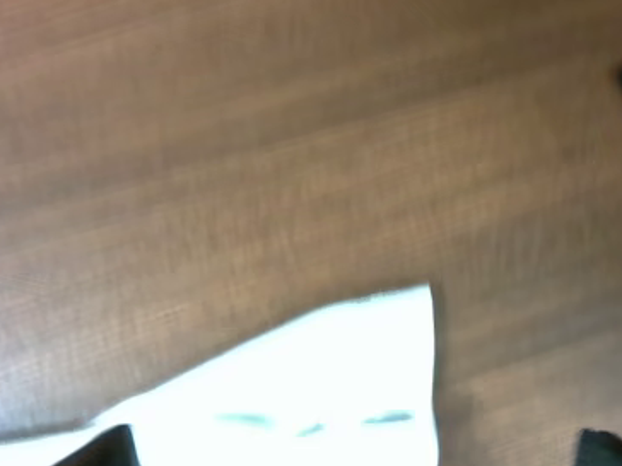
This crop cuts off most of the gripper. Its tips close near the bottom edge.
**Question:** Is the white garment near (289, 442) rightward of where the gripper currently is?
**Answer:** No

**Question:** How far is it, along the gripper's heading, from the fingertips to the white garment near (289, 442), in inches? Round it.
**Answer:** Along the tool axis, the white garment near (289, 442) sits beyond the tool tip by 4 inches.

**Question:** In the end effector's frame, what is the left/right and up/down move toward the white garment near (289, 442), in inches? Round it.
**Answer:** To line the gripper up with the white garment near (289, 442) in its own frame, it should move 1 inch to the left and 4 inches down.

